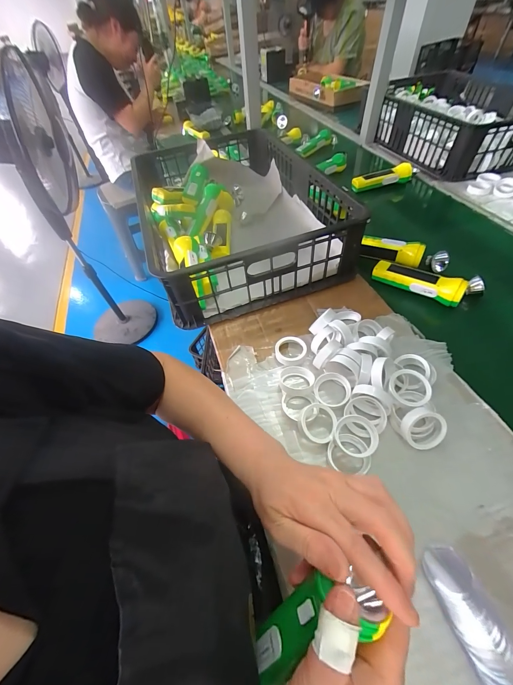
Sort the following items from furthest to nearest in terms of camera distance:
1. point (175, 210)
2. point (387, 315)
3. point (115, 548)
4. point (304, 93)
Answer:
point (304, 93) → point (175, 210) → point (387, 315) → point (115, 548)

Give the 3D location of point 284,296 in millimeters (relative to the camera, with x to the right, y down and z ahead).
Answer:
(57, -92, 545)

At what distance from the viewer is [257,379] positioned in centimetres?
43.9

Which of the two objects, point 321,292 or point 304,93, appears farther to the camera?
point 304,93

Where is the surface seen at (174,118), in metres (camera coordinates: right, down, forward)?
(-0.421, -1.150, 1.388)

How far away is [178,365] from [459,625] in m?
0.398

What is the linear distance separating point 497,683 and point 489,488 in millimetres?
166

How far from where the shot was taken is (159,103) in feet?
4.607

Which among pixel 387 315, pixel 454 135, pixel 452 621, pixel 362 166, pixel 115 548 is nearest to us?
pixel 115 548

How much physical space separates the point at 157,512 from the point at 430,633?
29.1 centimetres

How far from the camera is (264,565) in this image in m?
0.338

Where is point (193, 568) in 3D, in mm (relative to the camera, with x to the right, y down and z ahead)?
(-44, 157, 188)

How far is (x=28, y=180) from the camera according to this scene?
872mm

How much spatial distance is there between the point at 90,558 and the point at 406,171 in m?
1.047

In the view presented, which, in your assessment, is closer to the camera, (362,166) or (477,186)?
(477,186)

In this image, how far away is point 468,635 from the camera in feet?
0.823

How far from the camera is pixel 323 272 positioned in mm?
540

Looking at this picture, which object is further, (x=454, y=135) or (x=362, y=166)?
(x=362, y=166)

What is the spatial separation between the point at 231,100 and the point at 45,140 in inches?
56.38

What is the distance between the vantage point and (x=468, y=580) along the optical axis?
27.4 cm

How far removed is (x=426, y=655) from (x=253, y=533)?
0.667ft

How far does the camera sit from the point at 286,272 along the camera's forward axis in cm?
49.4

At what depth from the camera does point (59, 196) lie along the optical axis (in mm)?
1003
